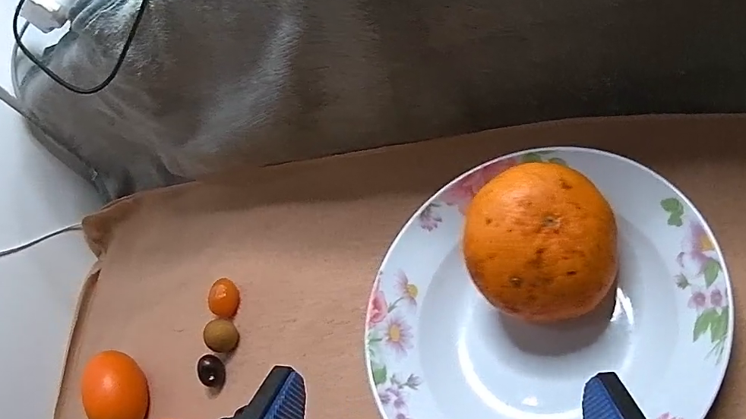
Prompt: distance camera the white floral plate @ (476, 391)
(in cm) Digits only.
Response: 22.9

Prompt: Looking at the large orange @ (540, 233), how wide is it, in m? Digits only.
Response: 0.069

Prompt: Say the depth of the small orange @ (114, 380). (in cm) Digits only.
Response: 30.7

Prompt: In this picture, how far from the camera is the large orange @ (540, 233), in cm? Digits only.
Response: 19.1

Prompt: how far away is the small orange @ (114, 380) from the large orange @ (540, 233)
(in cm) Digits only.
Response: 34.7

